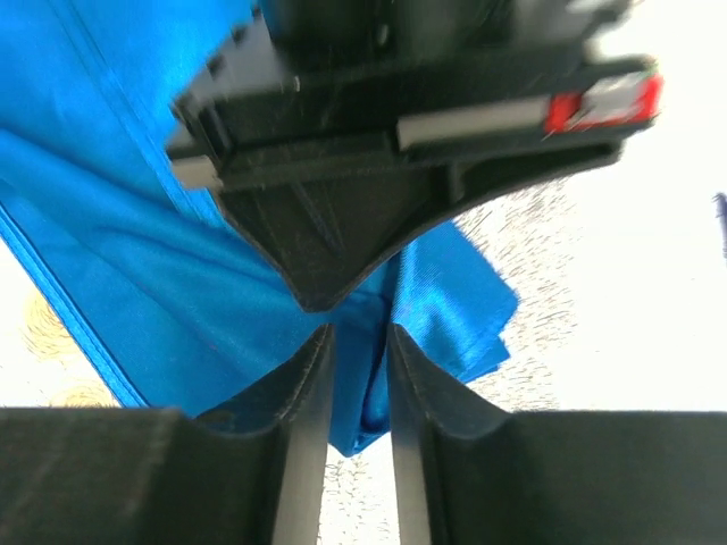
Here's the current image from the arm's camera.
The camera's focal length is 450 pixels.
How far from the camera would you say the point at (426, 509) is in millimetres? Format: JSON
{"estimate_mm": 63}
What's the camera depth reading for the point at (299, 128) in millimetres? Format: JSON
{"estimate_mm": 88}
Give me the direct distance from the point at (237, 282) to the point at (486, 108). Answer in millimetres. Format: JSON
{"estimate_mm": 124}
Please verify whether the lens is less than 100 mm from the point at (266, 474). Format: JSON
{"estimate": true}
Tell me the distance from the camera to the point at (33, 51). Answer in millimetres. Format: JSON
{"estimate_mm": 185}
